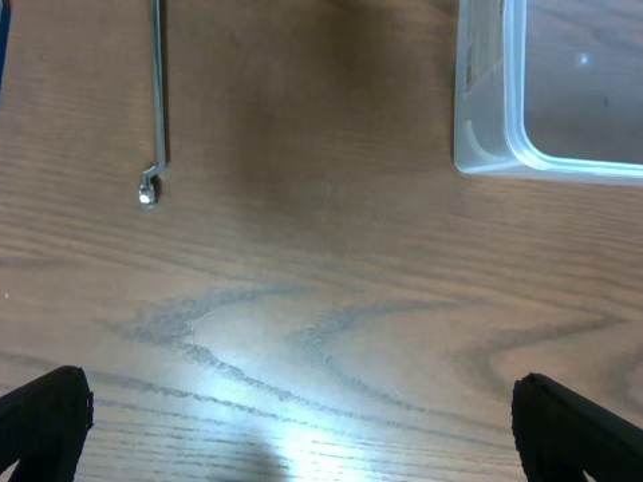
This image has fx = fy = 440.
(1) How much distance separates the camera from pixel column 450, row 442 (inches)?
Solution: 11.3 inches
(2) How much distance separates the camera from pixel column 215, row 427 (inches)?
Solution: 10.8 inches
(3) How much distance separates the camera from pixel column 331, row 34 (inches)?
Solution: 11.0 inches
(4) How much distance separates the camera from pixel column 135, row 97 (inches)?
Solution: 10.6 inches
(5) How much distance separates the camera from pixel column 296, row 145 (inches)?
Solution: 11.0 inches
